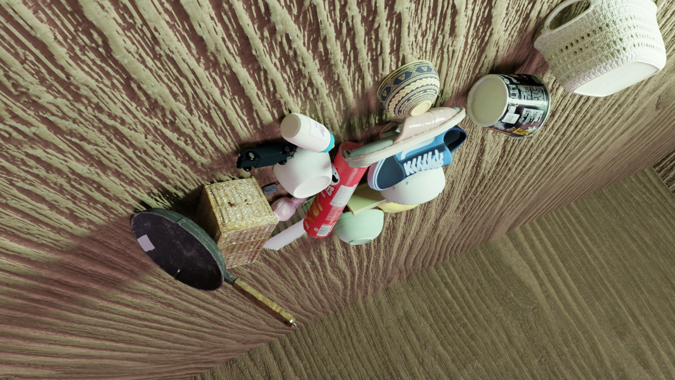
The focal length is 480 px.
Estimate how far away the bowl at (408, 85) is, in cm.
85.4
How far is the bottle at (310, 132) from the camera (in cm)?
84.6
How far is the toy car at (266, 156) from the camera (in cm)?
84.9
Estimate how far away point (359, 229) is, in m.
1.319
